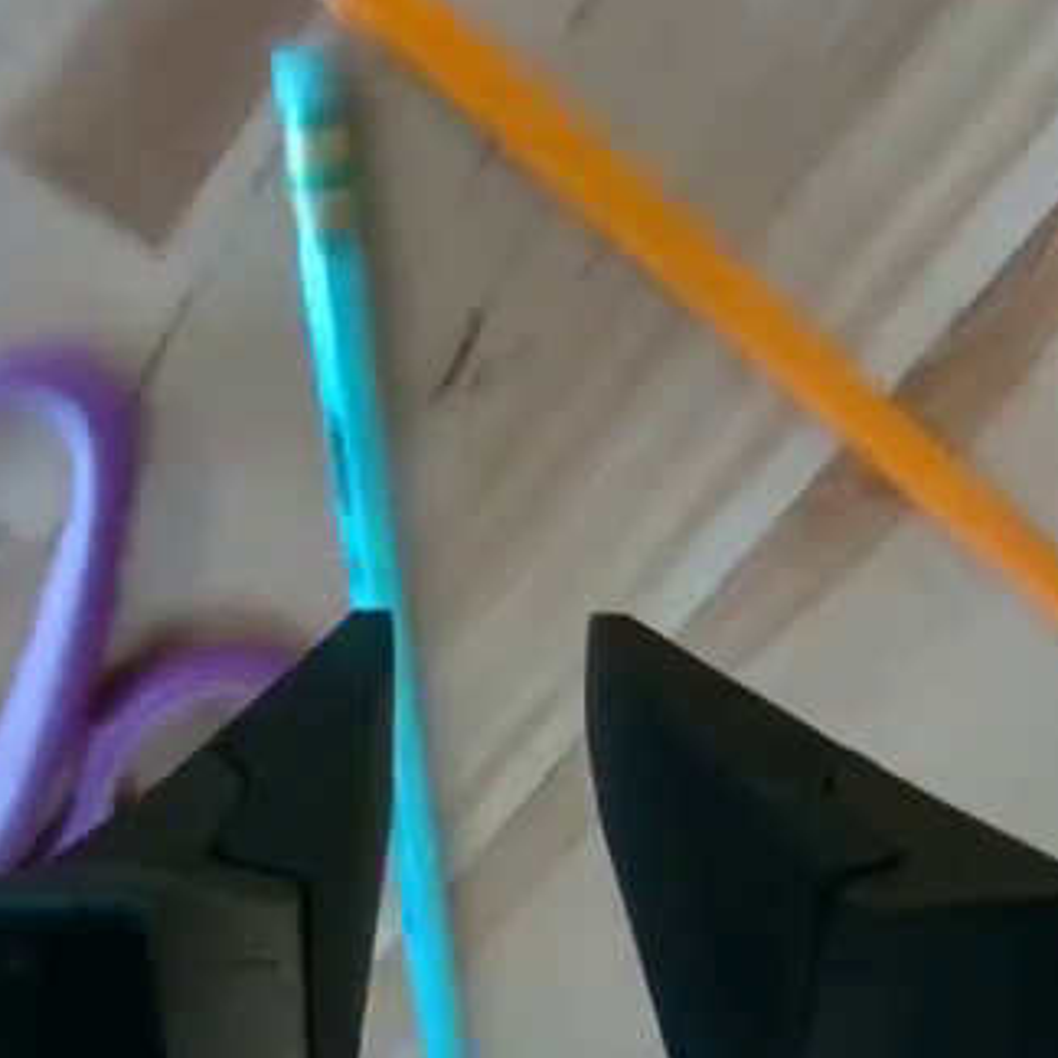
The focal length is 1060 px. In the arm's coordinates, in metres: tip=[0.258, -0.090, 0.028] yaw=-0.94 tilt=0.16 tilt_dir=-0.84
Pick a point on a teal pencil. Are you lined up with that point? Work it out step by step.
Teal pencil: pixel (347, 494)
Where the gripper would land: (447, 551)
Offset right in the image ≈ -0.013 m
Offset up in the image ≈ 0.009 m
Image right, in the arm's axes = (cos(yaw), sin(yaw)) = (cos(-0.94), sin(-0.94)) = (0.590, -0.808)
Image up, in the arm's axes = (-sin(yaw), cos(yaw)) = (0.808, 0.590)
Move = offset right × image right + offset up × image up = -0.013 × (0.590, -0.808) + 0.009 × (0.808, 0.590) = (0.000, 0.016) m
Target = tip + move = (0.258, -0.090) + (0.000, 0.016) = (0.258, -0.074) m
Distance to move = √(0.000² + 0.016²) = 0.016 m
Lined up (within 0.02 m)? 0.016 < 0.02, so yes
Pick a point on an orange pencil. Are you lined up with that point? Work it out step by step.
Orange pencil: pixel (746, 305)
Where the gripper would land: (447, 551)
Offset right in the image ≈ 0.037 m
Offset up in the image ≈ 0.032 m
Image right, in the arm's axes = (cos(yaw), sin(yaw)) = (cos(-0.94), sin(-0.94)) = (0.590, -0.808)
Image up, in the arm's axes = (-sin(yaw), cos(yaw)) = (0.808, 0.590)
Move = offset right × image right + offset up × image up = 0.037 × (0.590, -0.808) + 0.032 × (0.808, 0.590) = (0.048, -0.011) m
Target = tip + move = (0.258, -0.090) + (0.048, -0.011) = (0.306, -0.101) m
Distance to move = √(0.048² + (-0.011)²) = 0.049 m
Lined up (within 0.02 m)? 0.049 ≥ 0.02, so no
